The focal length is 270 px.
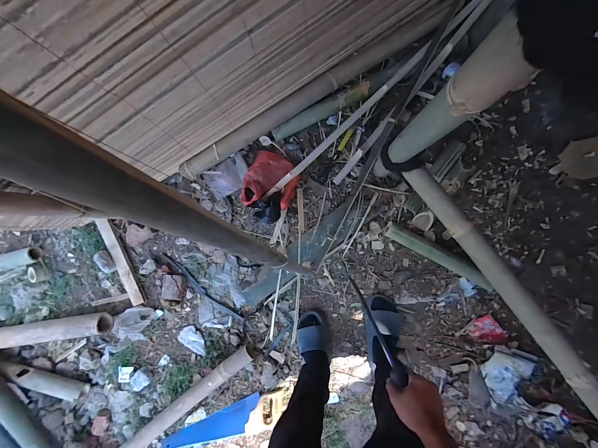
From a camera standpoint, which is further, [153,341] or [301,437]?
[153,341]

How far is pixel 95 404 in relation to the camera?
1.185 metres

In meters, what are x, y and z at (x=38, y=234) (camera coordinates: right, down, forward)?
(-1.173, 0.046, 1.208)

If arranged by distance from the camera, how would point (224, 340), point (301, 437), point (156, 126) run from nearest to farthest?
point (301, 437) → point (156, 126) → point (224, 340)

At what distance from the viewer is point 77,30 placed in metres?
0.501

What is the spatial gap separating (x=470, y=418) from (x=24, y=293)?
75.69 inches

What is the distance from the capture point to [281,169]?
1061 mm

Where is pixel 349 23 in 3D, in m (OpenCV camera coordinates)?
(0.166, -0.662, 0.888)

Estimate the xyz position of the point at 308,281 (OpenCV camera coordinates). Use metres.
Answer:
(0.040, 0.233, 1.089)

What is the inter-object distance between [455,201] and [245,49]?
0.904 meters

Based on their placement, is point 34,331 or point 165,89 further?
point 34,331

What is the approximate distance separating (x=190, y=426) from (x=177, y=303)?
20.14 inches

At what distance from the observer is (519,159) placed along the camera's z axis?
100.3cm

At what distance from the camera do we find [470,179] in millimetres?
1024

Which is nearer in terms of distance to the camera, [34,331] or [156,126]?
[156,126]

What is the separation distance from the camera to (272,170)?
105.4 cm

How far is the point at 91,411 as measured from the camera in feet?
3.885

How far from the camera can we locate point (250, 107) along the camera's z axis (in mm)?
975

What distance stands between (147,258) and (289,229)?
648 millimetres

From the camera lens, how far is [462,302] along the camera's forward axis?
3.379 ft

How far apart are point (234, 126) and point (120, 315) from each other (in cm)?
94.5

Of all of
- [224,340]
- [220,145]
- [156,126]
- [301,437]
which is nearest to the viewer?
[301,437]

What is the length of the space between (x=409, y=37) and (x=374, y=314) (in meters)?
1.067
